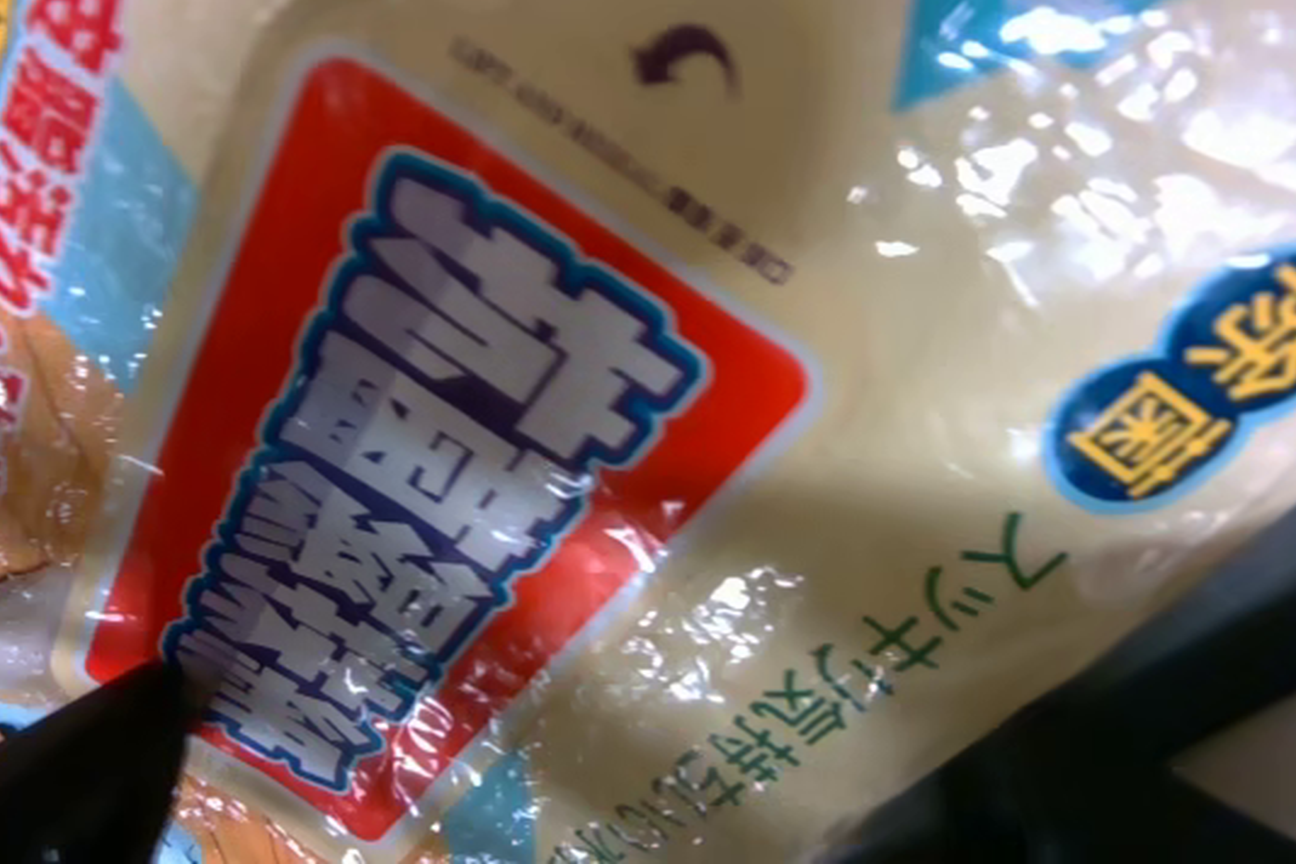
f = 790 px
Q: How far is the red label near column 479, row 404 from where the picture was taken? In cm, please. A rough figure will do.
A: That's 7 cm.
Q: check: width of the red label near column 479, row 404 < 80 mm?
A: Yes.
